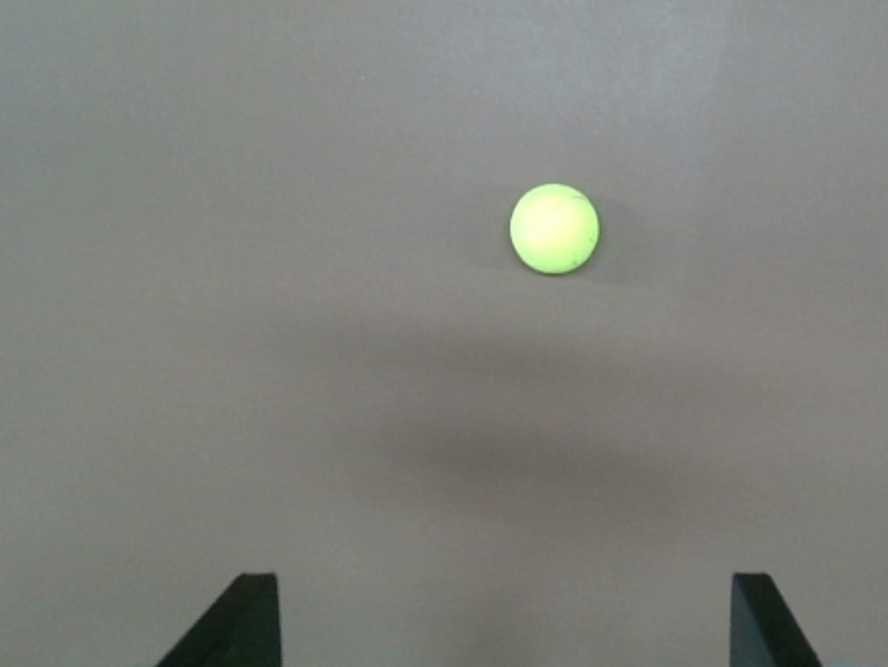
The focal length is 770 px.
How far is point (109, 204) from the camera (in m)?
0.607
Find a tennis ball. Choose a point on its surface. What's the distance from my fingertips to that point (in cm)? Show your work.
Where the fingertips would meet: at (507, 585), depth ≈ 16.4 cm
Tennis ball: at (552, 218), depth ≈ 55.0 cm
Forward = object depth - fingertip depth = 55.0 - 16.4 = 38.6 cm
Right of the fingertips ≈ 0.8 cm
Down from the fingertips ≈ -11.7 cm
Straight-line distance = sqrt(forward^2 + right^2 + down^2) = sqrt(38.6^2 + 0.8^2 + (-11.7)^2) = 40.3 cm
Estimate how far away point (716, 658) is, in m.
0.660
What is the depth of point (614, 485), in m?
0.636
